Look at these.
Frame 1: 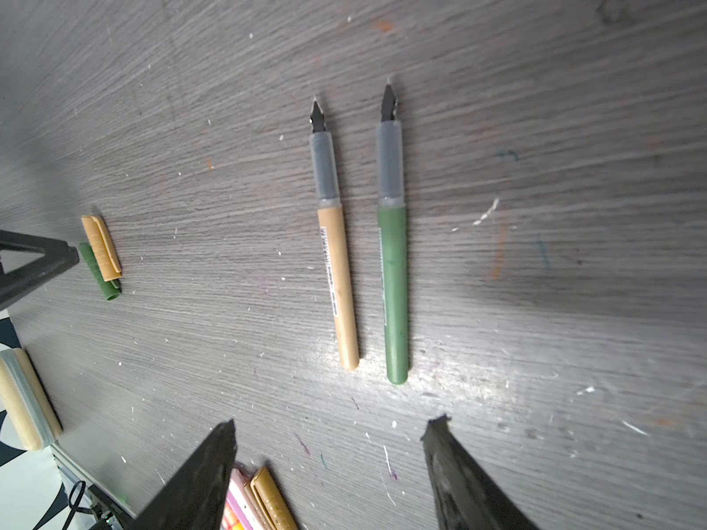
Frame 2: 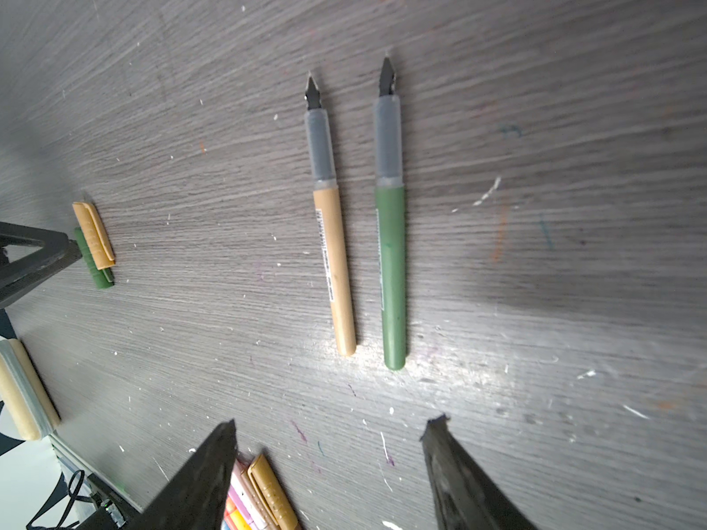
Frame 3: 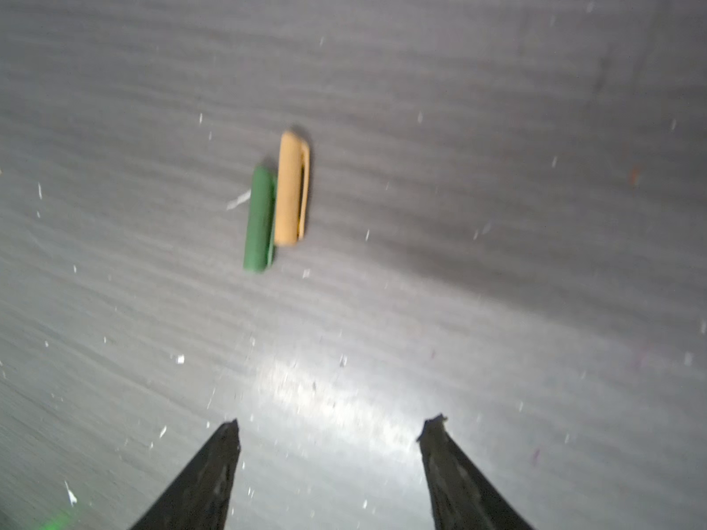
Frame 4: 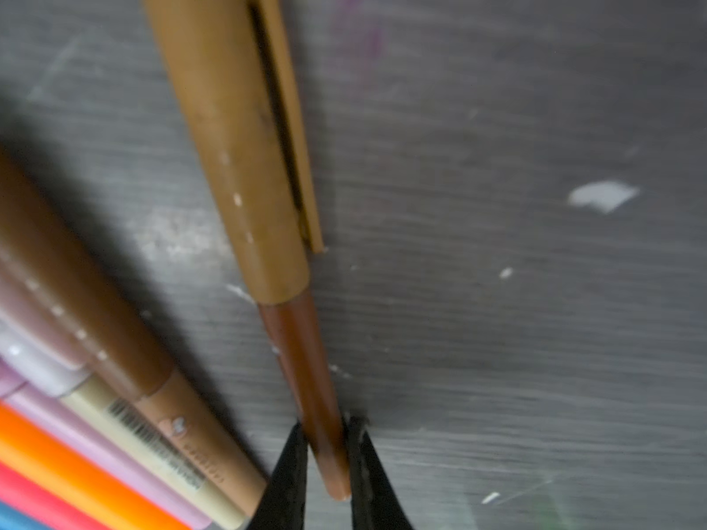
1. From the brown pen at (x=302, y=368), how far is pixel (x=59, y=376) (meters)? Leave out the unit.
0.055
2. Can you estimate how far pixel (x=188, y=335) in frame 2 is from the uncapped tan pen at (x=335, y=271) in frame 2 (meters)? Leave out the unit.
0.162
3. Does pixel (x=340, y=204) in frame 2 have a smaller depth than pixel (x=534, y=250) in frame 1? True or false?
False.
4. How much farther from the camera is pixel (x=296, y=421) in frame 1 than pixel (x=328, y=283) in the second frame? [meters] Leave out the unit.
0.054
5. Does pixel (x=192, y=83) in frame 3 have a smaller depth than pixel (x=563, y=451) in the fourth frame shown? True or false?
False.
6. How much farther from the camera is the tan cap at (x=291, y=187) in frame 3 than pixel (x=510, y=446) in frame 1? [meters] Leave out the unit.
0.028
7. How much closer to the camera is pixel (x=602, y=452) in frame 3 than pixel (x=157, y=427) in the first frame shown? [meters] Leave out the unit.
0.154
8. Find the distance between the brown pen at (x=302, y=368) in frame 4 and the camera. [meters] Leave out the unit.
0.069
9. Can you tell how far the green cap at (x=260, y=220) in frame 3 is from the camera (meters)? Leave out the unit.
0.169
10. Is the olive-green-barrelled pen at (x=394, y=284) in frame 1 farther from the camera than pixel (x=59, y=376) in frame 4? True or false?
True.
